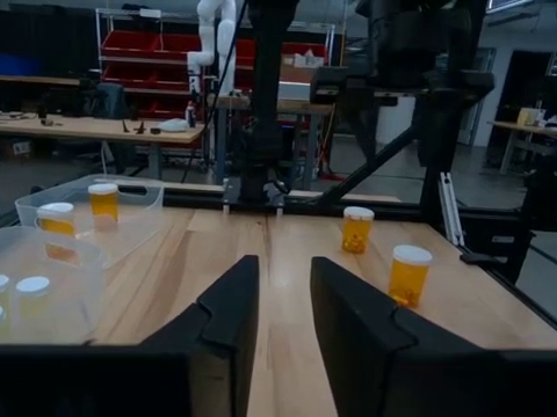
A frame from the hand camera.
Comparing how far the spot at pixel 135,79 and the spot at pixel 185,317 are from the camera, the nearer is the spot at pixel 185,317.
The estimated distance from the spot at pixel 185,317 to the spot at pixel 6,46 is 208 in.
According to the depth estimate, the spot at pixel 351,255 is 24 in from the camera.
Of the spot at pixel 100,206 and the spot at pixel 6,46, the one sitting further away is the spot at pixel 6,46.
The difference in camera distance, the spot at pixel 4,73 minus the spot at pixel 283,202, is 108 in.
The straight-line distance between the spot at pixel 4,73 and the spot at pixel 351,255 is 169 in.
